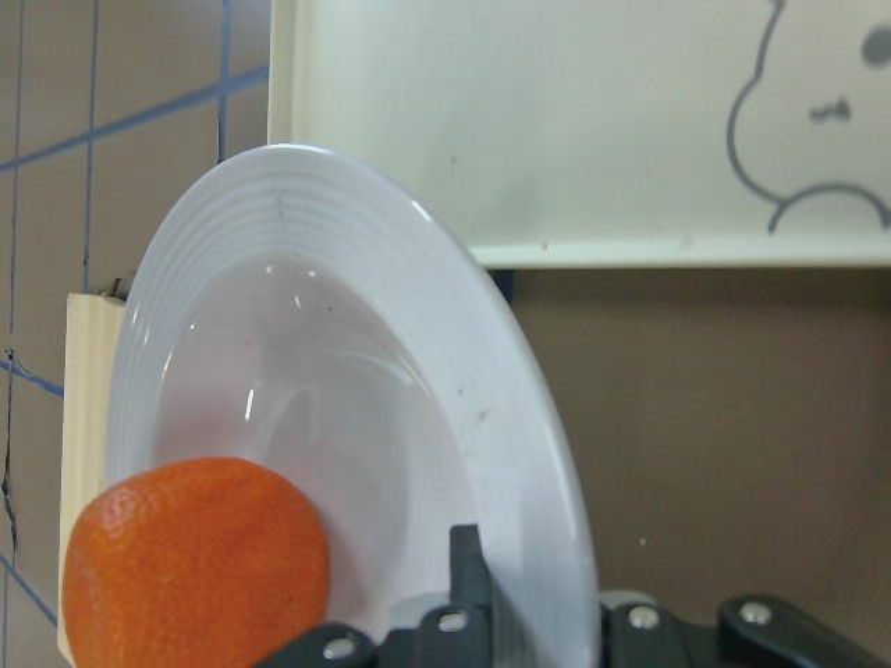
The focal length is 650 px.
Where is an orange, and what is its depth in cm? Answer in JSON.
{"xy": [196, 560], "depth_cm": 17.3}
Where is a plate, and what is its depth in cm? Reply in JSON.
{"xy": [313, 334], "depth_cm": 19.2}
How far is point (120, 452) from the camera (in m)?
0.248
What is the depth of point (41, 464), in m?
0.687
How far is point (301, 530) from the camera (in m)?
0.199
